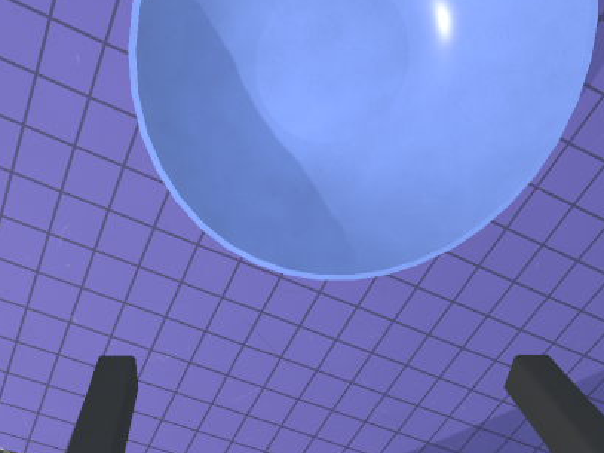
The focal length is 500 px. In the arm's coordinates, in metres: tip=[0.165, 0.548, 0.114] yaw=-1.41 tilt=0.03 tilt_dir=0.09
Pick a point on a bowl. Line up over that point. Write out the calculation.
Bowl: pixel (356, 79)
Spot straight below the gripper: (266, 176)
Error right in the image ≈ 0.047 m
Error up in the image ≈ 0.048 m
Image right, in the arm's axes = (cos(yaw), sin(yaw)) = (cos(-1.41), sin(-1.41)) = (0.160, -0.987)
Image up, in the arm's axes = (-sin(yaw), cos(yaw)) = (0.987, 0.160)
Move = error right · image right + error up · image up = 0.047 · (0.160, -0.987) + 0.048 · (0.987, 0.160) = (0.055, -0.039) m
Target = tip + move = (0.165, 0.548) + (0.055, -0.039) = (0.220, 0.509) m
Length of the move = √(0.055² + (-0.039)²) = 0.067 m
Lined up already (within 0.02 m)? 0.067 ≥ 0.02, so no
